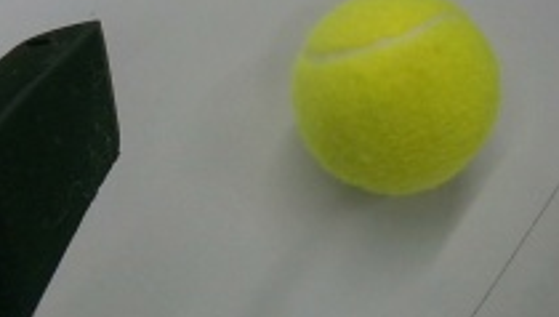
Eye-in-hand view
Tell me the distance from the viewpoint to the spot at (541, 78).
229 millimeters

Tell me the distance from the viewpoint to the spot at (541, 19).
242 millimeters

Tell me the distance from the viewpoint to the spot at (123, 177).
209 millimeters

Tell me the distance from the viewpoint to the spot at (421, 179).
171 millimeters

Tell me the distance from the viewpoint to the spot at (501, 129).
219 millimeters

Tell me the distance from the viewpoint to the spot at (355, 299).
192 millimeters

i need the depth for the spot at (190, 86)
225 millimeters

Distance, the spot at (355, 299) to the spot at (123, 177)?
90 millimeters

